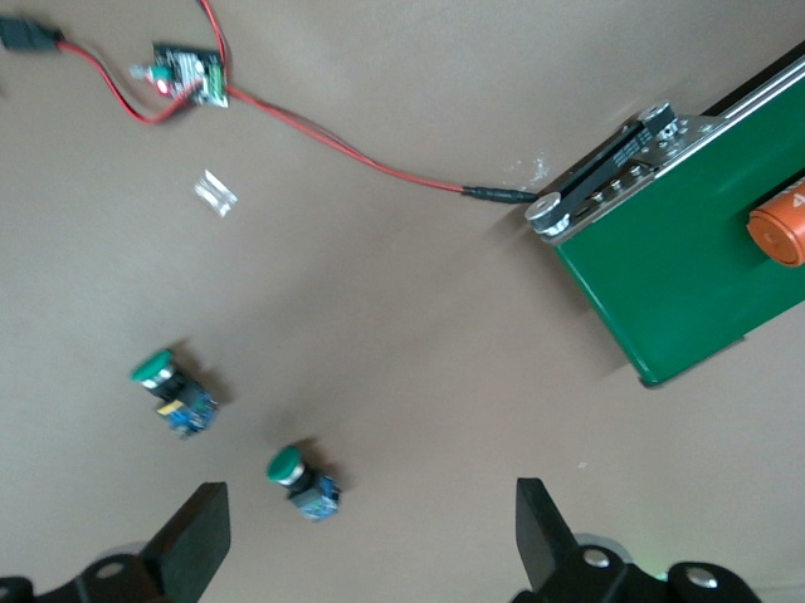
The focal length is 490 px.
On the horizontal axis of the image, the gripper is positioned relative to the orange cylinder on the left.
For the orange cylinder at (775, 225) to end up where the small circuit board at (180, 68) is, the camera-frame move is 0.394 meters left, 0.118 meters up and 0.037 meters forward.
